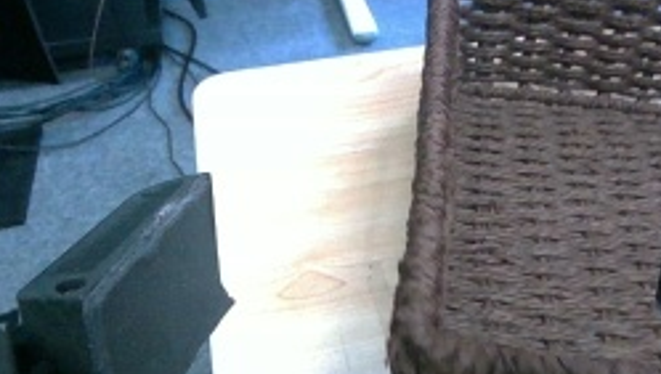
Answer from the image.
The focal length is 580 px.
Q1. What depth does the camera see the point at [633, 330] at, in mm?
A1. The point at [633, 330] is at a depth of 240 mm.

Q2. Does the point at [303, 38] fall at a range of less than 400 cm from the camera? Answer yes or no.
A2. yes

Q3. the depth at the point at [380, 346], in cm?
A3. In camera coordinates, the point at [380, 346] has a depth of 25.3 cm.

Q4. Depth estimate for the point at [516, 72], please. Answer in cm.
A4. The depth of the point at [516, 72] is 35.0 cm.

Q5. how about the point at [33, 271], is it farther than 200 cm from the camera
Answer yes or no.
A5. no

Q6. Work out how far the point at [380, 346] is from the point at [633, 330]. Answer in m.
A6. The 3D distance between the point at [380, 346] and the point at [633, 330] comes to 0.111 m.

